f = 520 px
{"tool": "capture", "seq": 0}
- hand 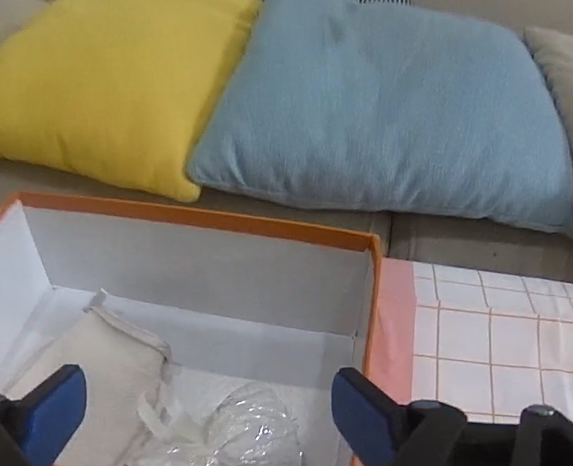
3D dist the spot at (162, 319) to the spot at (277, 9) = 46.4 cm
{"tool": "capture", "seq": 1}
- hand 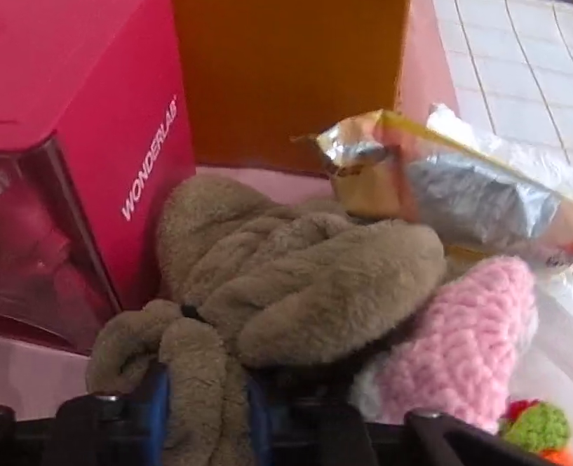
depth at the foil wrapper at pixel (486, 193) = 16.6 cm
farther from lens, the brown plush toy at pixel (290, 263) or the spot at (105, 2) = the spot at (105, 2)
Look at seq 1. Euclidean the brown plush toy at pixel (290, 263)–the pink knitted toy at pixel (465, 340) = 4.7 cm
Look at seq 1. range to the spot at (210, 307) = 14.0 cm
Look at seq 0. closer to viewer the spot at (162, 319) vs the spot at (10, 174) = the spot at (162, 319)
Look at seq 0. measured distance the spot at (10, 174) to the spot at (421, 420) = 63.7 cm
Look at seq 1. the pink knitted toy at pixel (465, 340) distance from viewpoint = 11.4 cm
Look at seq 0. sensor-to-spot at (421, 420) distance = 9.2 cm
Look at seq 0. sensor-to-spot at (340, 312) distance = 40.2 cm
